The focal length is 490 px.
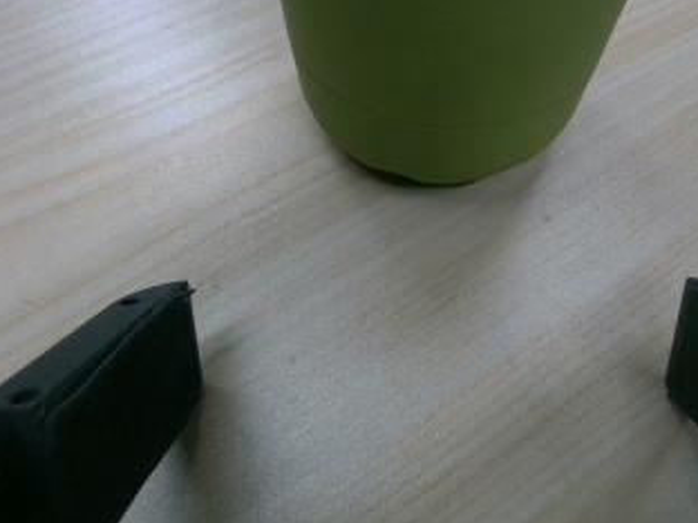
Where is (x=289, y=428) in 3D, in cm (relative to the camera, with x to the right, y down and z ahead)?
(-1.1, 3.2, 9.5)

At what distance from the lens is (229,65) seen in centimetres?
14.1

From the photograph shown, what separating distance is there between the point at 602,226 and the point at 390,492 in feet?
0.248

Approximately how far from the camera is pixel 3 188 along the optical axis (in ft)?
0.414

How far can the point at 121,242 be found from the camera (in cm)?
11.7

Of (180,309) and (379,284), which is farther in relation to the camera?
(379,284)

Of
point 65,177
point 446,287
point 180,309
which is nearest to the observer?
point 180,309

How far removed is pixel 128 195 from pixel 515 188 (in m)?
0.094

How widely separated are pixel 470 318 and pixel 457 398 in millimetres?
17

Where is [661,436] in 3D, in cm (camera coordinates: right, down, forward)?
(6.0, 3.4, 8.8)

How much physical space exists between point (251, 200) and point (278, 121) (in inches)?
0.99

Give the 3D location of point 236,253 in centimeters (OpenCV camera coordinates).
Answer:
(-2.5, -0.2, 11.3)

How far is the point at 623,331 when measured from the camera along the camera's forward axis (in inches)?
3.84

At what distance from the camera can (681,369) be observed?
78mm

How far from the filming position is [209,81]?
13.9 centimetres

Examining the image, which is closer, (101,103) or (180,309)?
(180,309)

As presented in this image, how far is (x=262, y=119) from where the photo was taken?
0.131m

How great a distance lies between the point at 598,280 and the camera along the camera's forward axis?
0.103 m

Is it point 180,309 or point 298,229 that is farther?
point 298,229

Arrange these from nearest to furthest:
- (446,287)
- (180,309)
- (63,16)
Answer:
(180,309), (446,287), (63,16)

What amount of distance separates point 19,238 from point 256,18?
89 millimetres

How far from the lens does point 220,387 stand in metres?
0.099

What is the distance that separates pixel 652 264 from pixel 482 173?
0.044 meters
